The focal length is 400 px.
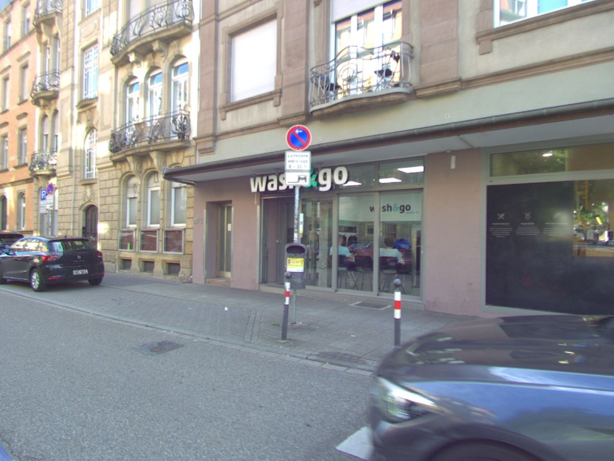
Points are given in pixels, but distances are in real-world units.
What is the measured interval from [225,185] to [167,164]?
3064 millimetres

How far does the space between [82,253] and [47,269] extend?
0.90m

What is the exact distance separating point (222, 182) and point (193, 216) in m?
1.55

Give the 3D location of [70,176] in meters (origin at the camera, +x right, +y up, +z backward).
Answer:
(-10.38, 2.31, -17.15)

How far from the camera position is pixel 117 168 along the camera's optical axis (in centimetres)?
1487

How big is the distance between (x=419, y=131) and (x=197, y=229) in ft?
24.4

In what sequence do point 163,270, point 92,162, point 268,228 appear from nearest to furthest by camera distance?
1. point 268,228
2. point 163,270
3. point 92,162

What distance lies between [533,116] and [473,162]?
1.48 m

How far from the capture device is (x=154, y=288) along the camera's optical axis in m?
10.9

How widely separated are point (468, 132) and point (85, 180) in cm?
1527

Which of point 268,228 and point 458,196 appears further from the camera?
point 268,228

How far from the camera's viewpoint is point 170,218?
13.3 meters

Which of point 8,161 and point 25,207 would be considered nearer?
point 25,207

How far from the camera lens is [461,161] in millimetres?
7447

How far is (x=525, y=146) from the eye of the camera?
6813mm

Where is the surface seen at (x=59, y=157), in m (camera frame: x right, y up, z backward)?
(-11.16, 3.18, -17.62)

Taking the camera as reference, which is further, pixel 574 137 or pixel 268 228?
pixel 268 228

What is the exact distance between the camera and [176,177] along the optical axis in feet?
36.1

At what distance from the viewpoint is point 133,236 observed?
14133 mm

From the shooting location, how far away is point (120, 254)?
14.5 m

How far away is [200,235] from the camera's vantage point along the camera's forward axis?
463 inches

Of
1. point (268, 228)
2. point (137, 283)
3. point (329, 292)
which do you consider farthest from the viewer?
point (137, 283)

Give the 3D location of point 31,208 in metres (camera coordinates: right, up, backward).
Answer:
(-14.12, 1.08, -19.96)
